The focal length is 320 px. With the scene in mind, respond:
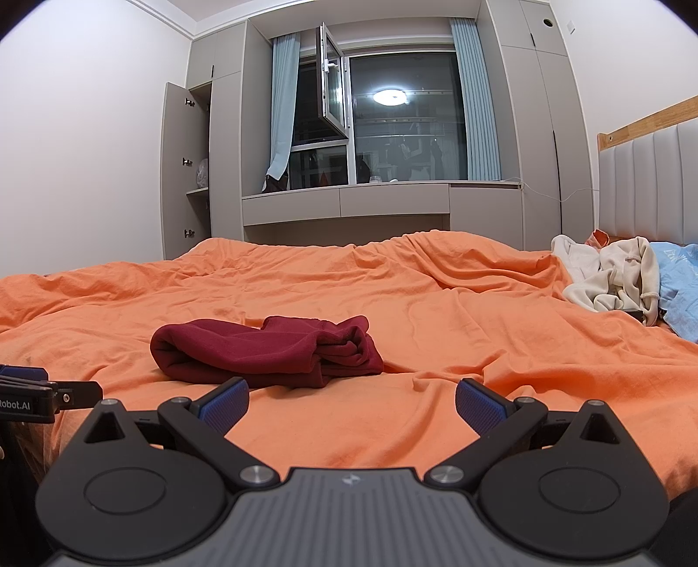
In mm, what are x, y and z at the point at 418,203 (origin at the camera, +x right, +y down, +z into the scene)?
(397, -592, 1867)

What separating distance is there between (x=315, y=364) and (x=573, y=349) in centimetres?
36.5

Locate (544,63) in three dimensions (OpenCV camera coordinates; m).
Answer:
(1.302, -1.626, 1.446)

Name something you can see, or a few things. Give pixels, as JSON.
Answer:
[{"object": "window", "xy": [393, 131]}, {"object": "light blue cloth", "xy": [685, 288]}, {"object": "padded headboard", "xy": [646, 183]}]

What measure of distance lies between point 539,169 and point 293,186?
75.79 inches

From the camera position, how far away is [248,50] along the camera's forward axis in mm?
1857

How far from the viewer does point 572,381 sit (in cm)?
26.9

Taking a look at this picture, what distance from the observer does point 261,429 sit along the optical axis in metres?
0.224

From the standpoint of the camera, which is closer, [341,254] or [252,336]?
[252,336]

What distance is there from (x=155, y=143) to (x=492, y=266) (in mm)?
2261

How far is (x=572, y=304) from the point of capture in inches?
20.78

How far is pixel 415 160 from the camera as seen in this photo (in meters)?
2.619

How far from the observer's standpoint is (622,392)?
230mm

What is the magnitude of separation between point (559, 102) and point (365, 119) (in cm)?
169.2

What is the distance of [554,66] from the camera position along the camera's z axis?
56.43 inches

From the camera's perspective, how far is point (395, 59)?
233.2cm

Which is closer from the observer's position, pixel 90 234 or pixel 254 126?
pixel 90 234

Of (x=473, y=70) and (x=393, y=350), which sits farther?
(x=473, y=70)
